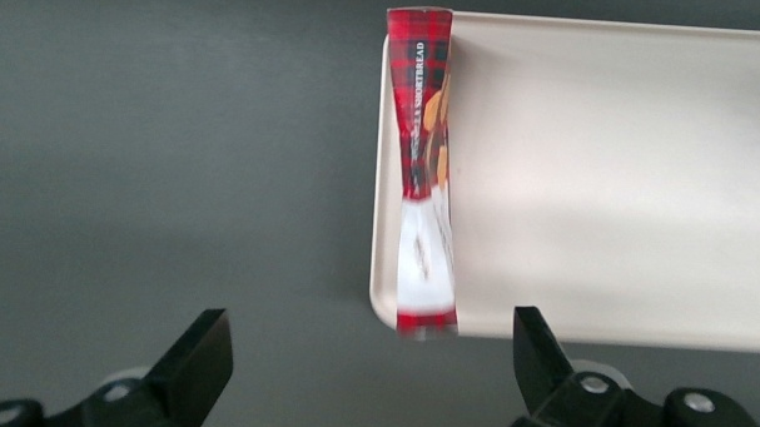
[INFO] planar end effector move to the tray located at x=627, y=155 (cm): right 20.4 / up 1.1
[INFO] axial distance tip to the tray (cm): 25.3
